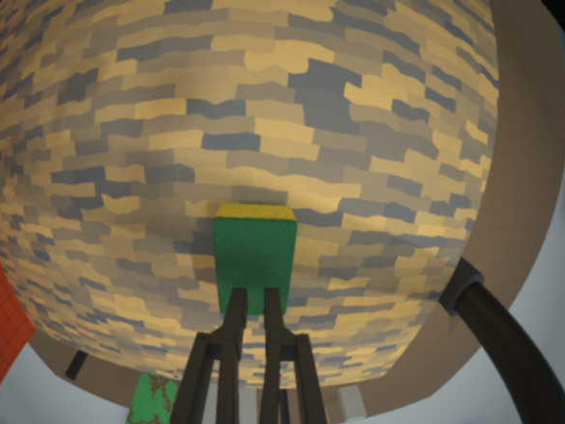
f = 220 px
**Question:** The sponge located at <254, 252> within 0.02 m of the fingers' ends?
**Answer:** No

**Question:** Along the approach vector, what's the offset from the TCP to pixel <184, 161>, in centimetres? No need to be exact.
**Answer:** 6 cm

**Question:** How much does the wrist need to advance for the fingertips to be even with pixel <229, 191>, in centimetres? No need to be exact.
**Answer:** 6 cm

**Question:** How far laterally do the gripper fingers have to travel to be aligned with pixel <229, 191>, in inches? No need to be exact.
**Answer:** Left: 1 in

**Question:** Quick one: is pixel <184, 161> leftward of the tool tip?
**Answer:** Yes

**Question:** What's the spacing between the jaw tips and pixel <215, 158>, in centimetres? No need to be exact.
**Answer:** 12 cm

